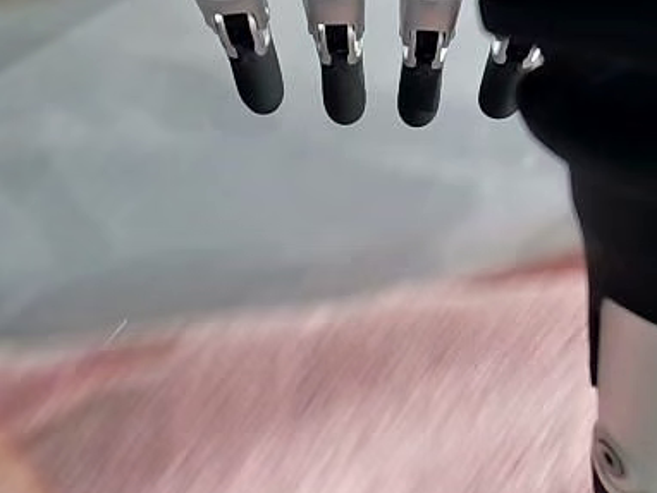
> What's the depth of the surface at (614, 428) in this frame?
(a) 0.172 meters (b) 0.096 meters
(b) 0.096 meters
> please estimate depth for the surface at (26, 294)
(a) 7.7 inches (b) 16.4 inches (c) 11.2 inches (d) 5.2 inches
(c) 11.2 inches
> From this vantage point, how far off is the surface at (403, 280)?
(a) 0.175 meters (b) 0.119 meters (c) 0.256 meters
(c) 0.256 meters
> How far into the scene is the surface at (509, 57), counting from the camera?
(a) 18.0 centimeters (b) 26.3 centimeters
(a) 18.0 centimeters
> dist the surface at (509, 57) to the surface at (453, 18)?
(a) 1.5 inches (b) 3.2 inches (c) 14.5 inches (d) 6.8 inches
(a) 1.5 inches
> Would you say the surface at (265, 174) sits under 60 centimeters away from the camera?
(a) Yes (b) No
(a) Yes
